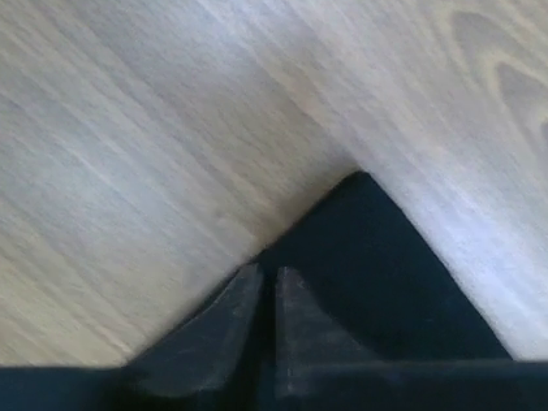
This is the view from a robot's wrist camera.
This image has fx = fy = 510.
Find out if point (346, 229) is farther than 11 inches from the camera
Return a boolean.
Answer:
false
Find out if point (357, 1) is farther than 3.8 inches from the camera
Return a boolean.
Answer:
true
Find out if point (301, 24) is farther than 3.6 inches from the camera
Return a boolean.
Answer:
true
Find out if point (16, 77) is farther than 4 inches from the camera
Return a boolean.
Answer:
true
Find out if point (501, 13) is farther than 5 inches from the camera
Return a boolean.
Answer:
true
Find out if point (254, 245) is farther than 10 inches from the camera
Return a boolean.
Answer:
false
